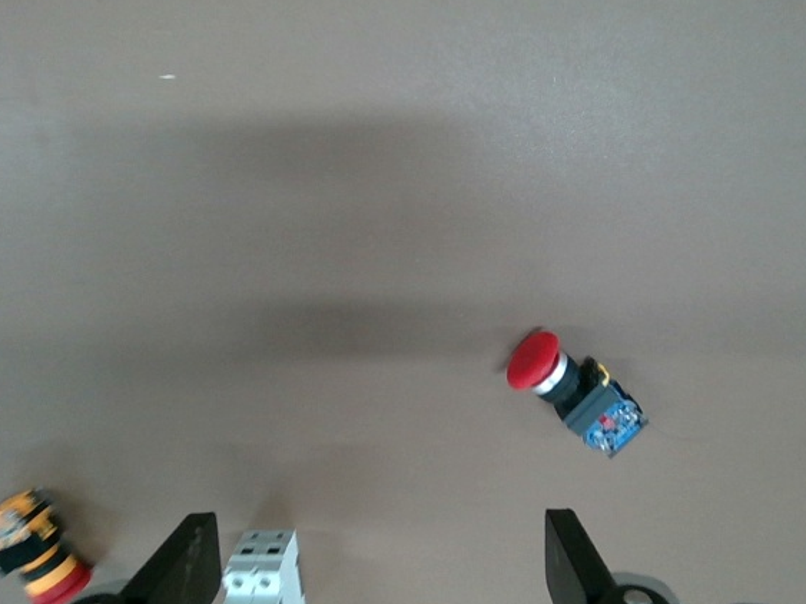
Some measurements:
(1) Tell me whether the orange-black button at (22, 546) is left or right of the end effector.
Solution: left
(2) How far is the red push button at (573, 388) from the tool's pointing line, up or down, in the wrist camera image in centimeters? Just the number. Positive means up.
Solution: 0.4
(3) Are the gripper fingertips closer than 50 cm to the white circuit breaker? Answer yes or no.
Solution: Yes
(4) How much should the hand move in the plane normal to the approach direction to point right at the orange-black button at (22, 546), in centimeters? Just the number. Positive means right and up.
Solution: -24.5, -11.0
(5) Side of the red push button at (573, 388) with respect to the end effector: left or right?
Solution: right
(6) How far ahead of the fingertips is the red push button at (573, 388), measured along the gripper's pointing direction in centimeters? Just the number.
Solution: 14.6
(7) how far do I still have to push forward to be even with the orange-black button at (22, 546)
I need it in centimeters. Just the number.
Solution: 18.3
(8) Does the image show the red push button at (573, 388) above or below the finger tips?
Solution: Above
